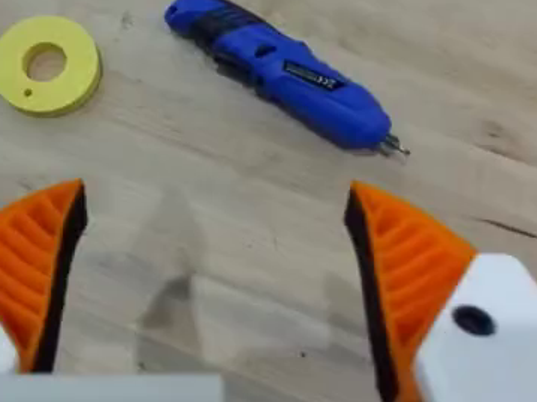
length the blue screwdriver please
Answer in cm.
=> 21.9
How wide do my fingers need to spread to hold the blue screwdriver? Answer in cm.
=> 5.1
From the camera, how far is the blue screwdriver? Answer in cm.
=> 42.8
